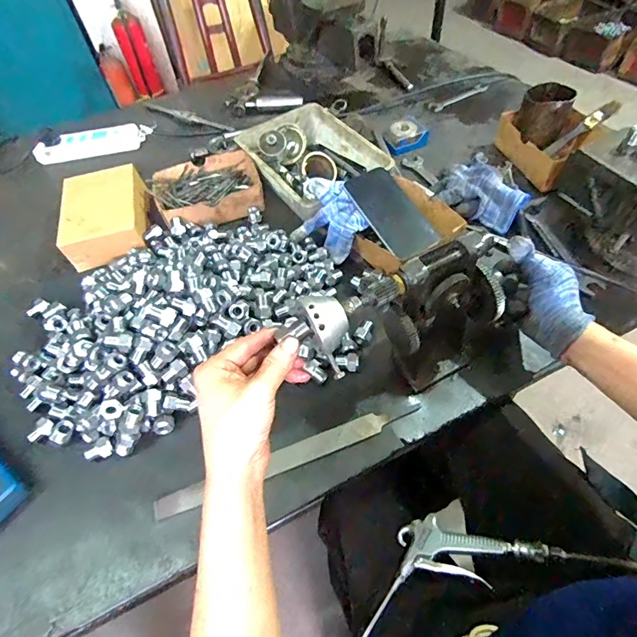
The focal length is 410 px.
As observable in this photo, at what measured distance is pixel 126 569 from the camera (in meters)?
0.407

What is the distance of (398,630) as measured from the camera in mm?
445

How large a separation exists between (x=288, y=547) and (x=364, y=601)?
0.499 meters

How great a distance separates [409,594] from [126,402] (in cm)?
39.2

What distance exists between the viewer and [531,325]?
1.528ft

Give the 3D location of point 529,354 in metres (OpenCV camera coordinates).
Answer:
(0.262, 0.045, 0.510)

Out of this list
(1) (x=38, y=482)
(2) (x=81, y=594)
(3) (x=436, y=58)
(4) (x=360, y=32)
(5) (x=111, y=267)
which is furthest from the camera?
(3) (x=436, y=58)

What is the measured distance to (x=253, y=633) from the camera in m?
0.249

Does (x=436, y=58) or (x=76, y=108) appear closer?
(x=436, y=58)

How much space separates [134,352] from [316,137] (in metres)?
0.543

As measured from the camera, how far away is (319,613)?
88.6 cm

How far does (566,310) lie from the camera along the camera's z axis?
0.428 m

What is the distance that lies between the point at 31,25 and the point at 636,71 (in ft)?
9.237

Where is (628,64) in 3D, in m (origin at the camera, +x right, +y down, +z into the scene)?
(1.521, -1.246, 2.012)

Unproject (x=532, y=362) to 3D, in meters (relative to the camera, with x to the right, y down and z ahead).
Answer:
(0.264, 0.055, 0.505)

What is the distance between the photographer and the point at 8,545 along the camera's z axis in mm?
419

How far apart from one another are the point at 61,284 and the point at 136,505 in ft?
1.230

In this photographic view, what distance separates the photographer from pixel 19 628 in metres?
0.386

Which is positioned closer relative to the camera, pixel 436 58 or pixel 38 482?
pixel 38 482

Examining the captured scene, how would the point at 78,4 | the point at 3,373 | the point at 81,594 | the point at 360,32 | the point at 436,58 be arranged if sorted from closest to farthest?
the point at 81,594 < the point at 3,373 < the point at 360,32 < the point at 436,58 < the point at 78,4

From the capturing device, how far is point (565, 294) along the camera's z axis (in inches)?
16.93

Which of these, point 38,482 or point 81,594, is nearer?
point 81,594

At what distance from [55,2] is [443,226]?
2156 millimetres
